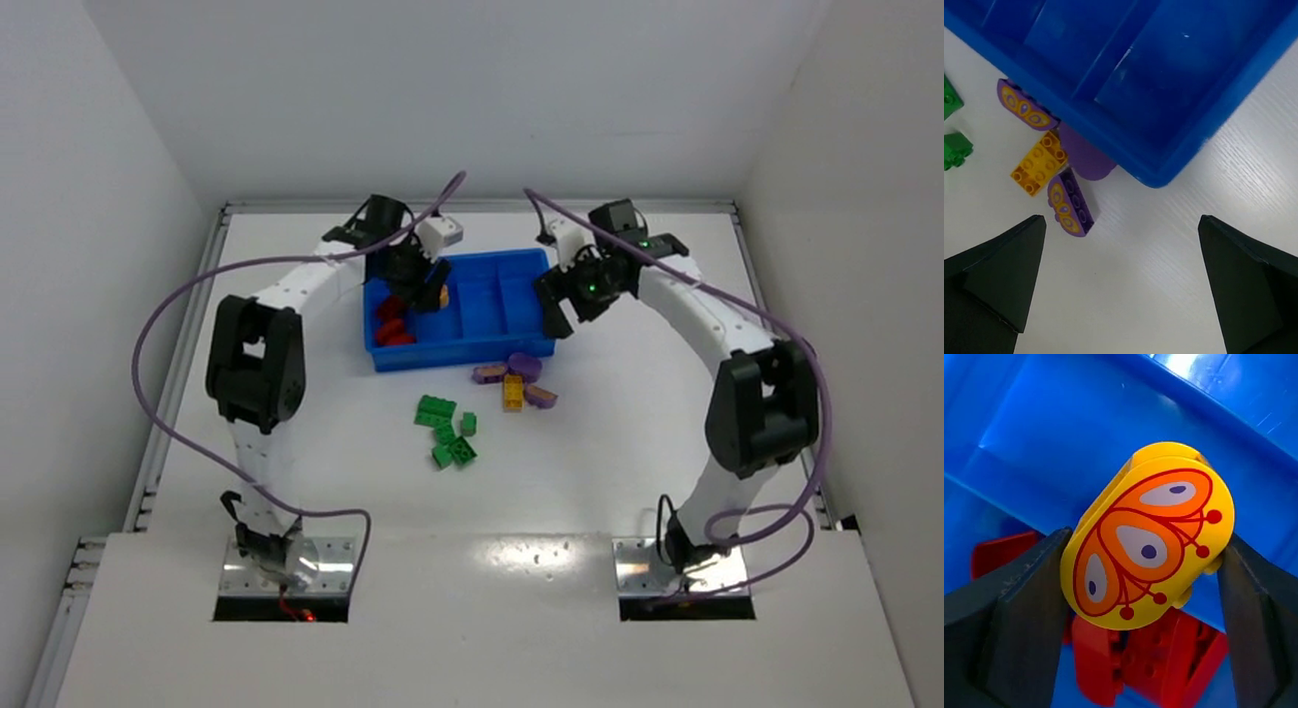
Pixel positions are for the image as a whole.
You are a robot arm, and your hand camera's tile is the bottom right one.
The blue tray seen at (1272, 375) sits 22cm from the camera.
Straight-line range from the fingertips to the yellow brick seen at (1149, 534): 3cm.
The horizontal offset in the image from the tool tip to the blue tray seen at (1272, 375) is 7cm right.
